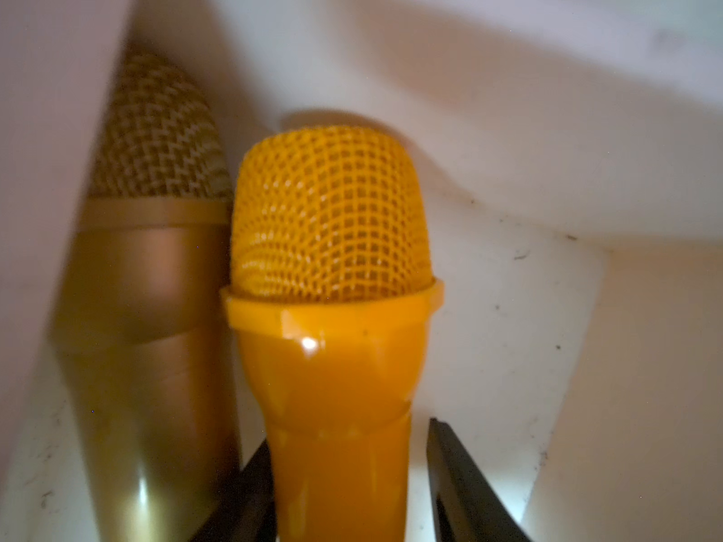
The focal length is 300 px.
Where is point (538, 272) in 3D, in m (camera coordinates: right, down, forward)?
(0.058, 0.001, 0.100)

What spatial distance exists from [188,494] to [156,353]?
32 millimetres

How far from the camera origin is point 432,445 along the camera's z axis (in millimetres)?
91

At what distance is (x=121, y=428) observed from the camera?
0.064 m

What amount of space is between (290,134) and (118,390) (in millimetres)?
61

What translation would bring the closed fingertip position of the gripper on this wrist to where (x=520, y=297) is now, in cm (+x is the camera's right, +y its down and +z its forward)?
(5.4, -4.2, 0.6)

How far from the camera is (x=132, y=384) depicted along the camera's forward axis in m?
0.063

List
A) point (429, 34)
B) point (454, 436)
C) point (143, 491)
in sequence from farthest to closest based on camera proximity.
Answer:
point (454, 436) → point (143, 491) → point (429, 34)

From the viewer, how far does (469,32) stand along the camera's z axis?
0.134 feet

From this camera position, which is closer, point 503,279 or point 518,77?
point 518,77

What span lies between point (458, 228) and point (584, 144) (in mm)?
46

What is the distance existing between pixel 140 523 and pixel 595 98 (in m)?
0.115

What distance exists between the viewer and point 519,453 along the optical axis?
0.350 ft

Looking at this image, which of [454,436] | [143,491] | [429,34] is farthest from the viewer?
[454,436]

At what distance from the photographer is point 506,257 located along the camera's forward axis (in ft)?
0.325

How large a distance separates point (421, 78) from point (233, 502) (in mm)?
88

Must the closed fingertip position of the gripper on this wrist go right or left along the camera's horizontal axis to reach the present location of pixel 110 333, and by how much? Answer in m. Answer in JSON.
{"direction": "left", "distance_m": 0.050}

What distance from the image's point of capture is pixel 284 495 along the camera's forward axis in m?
0.069

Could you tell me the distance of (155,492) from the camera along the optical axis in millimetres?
67

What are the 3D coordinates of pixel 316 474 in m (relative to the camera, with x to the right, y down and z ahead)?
(-0.010, 0.041, 0.065)

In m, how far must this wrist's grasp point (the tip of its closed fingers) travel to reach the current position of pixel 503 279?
0.068

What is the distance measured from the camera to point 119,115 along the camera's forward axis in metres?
0.057

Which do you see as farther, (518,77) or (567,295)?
(567,295)

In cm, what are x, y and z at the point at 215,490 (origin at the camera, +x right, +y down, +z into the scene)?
(-3.6, 5.0, 7.3)

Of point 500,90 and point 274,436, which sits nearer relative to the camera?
point 500,90
